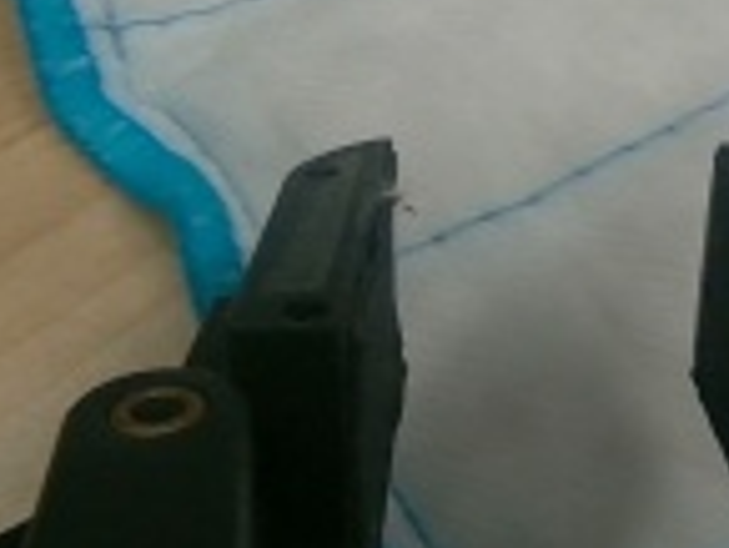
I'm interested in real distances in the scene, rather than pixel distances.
(1) how far apart the point at (666, 284) and the point at (490, 72)
Answer in a sentence.
Solution: The distance from the point at (666, 284) to the point at (490, 72) is 4 cm.
(2) Depth to the point at (666, 284), please. Answer in a sentence.
Solution: The estimated depth of the point at (666, 284) from the camera is 12 cm.
(3) With the point at (128, 520) as zero, what's the depth of the point at (460, 334)? Answer in a sentence.
Solution: Taking the point at (128, 520) as the reference, the point at (460, 334) is farther away by 6 cm.
(4) Let me know the depth of the point at (399, 128). Answer in a sentence.
Solution: In this image, the depth of the point at (399, 128) is roughly 14 cm.
